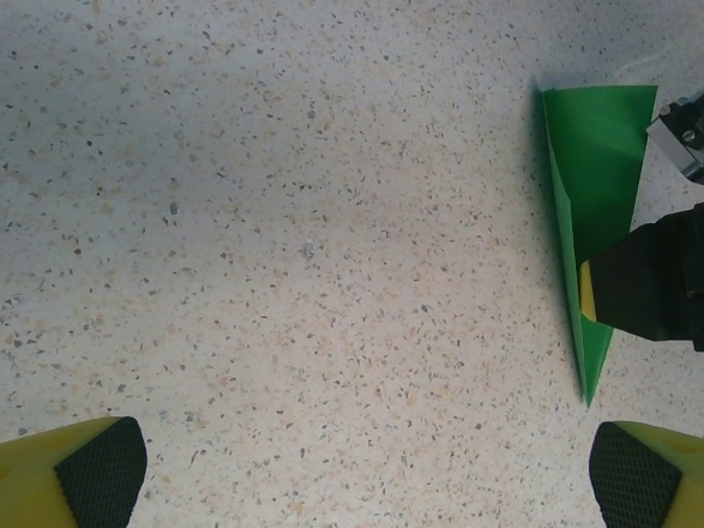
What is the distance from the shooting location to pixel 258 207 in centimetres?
22.2

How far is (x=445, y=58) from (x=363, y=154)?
9.1 cm

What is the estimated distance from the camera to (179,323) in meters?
0.20

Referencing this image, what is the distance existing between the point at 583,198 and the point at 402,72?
13.8 cm

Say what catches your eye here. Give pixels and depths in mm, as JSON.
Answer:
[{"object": "paper plane", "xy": [590, 153], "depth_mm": 291}]

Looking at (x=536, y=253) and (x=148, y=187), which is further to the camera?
(x=536, y=253)

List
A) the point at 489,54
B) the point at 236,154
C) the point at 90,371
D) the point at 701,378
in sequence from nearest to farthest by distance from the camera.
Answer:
the point at 90,371 → the point at 236,154 → the point at 489,54 → the point at 701,378

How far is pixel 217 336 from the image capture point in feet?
0.68

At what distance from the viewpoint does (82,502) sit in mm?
75

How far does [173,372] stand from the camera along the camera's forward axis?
0.20 metres

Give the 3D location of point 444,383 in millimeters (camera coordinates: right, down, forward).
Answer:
(51, 65, 254)

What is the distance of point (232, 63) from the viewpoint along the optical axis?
227mm

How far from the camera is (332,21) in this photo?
0.837 ft

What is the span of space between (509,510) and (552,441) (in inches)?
2.01

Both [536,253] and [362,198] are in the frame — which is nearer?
[362,198]

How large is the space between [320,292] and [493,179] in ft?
0.45

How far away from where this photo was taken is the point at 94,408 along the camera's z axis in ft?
0.60

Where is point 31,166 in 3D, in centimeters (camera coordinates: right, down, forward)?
(-12.6, -3.9, 18.5)
